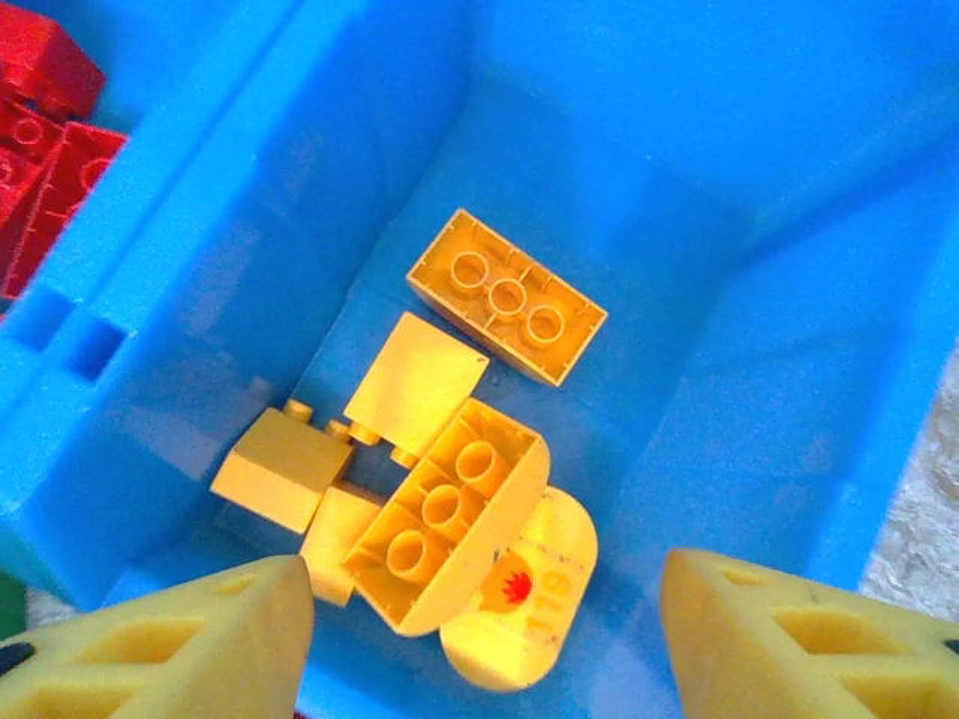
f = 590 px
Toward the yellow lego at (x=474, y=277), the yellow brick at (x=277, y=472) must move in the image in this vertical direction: up.
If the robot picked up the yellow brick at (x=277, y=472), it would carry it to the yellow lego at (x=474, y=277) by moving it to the right in the frame.
